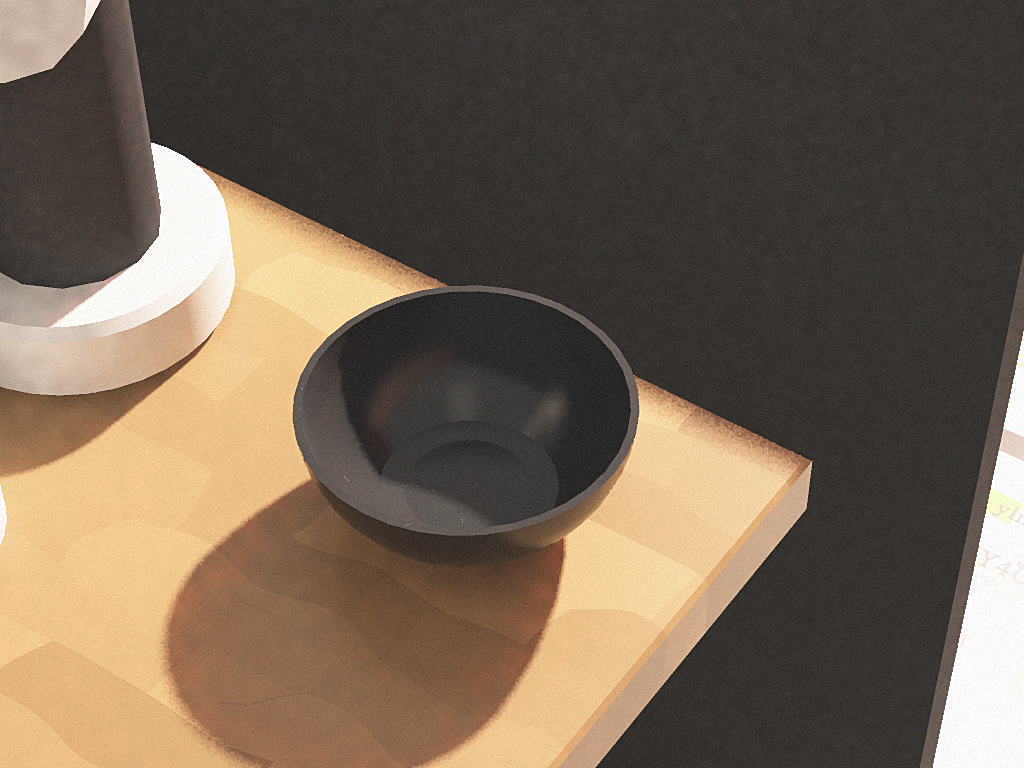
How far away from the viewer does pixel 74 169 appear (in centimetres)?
80.5

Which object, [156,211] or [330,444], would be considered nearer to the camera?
[330,444]

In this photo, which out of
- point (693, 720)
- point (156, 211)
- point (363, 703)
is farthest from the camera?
point (693, 720)

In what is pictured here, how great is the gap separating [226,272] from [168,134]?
1.223 ft

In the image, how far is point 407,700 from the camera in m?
0.752

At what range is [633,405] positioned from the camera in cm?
78.1

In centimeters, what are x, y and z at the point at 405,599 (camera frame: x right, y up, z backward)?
(-3.6, -7.4, -78.2)

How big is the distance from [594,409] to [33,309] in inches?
8.17

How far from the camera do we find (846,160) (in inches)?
37.06

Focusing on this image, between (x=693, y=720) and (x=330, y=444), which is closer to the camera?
(x=330, y=444)

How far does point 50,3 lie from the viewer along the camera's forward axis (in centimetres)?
72.7

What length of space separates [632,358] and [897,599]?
0.561 ft

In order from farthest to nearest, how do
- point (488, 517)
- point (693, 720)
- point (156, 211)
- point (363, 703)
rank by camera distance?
point (693, 720) > point (156, 211) > point (488, 517) > point (363, 703)

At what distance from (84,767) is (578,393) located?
0.713 feet

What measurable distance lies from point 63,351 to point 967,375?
0.384 m

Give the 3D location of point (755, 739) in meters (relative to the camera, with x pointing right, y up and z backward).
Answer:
(0.132, -0.192, -1.240)

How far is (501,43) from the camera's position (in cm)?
102.3

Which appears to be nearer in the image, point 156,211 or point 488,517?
point 488,517

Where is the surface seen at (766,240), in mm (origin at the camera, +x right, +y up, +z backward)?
(111, 62, -998)

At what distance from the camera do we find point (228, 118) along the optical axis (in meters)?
1.182

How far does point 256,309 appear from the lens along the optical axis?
2.898ft

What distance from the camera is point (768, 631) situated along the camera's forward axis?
117.3cm

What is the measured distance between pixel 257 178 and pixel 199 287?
35.9 cm
